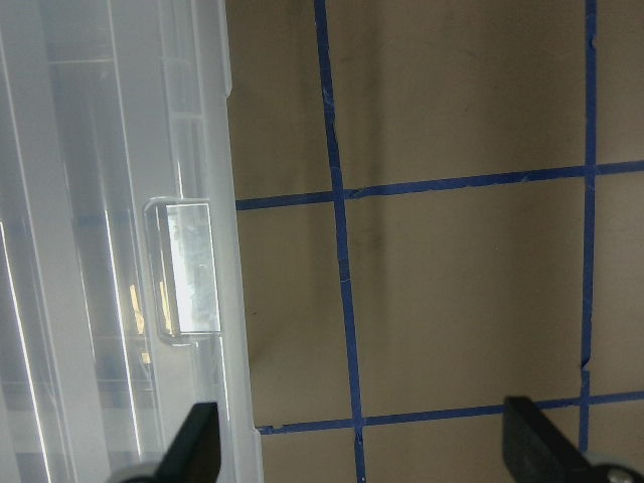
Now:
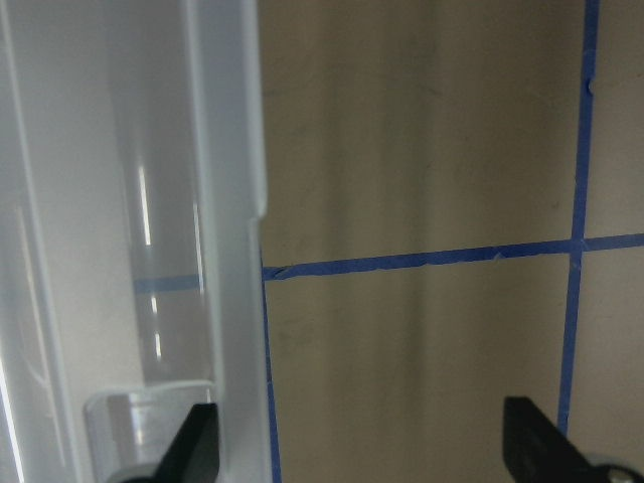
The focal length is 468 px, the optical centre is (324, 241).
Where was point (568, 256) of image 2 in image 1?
[583, 179]
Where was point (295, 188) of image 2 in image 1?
[366, 129]
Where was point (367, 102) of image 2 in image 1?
[419, 62]
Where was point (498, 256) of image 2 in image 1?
[524, 179]
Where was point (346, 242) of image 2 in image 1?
[404, 169]
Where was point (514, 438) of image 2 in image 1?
on the gripper
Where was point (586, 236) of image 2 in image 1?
[597, 163]
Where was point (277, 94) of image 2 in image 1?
[353, 60]
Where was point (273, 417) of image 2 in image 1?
[350, 307]
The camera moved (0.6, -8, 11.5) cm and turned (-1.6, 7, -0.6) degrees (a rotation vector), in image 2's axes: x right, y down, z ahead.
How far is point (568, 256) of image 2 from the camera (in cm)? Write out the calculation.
Match in image 1: (583, 179)
Lens distortion: small
With the camera's turn undone = (583, 179) rotated by (1.6, -7, 0.6) degrees = (514, 172)
Parallax in y = 172 - 256 = -84 px
Pixels from centre = 172 - 241 = -69 px
Depth = (focal length × move down - pixels from centre × move ahead) / parallax = (468 × (-8) - (-69) × 11.5) / (-84) = (-3744 - (-793.5)) / (-84) = -2950.5 / (-84) = 35.1 cm
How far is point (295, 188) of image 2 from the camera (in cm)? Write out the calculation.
Match in image 1: (366, 129)
Lens distortion: small
With the camera's turn undone = (366, 129) rotated by (1.6, -7, 0.6) degrees = (310, 116)
Parallax in y = 116 - 188 = -72 px
Pixels from centre = 116 - 241 = -125 px
Depth = (focal length × move down - pixels from centre × move ahead) / parallax = (468 × (-8) - (-125) × 11.5) / (-72) = (-3744 - (-1437.5)) / (-72) = -2306.5 / (-72) = 32.0 cm
